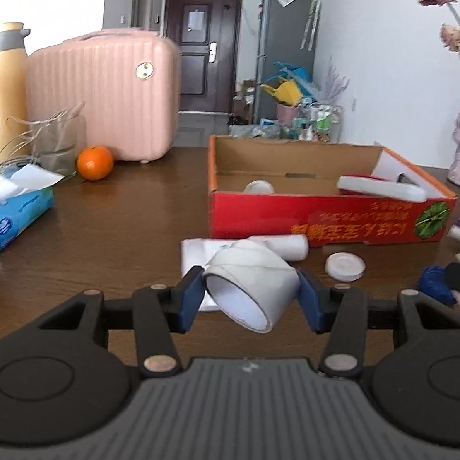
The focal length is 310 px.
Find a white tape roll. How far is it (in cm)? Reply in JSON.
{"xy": [254, 285], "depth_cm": 12.8}
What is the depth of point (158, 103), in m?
0.508
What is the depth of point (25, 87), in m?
0.454
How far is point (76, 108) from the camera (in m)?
0.479
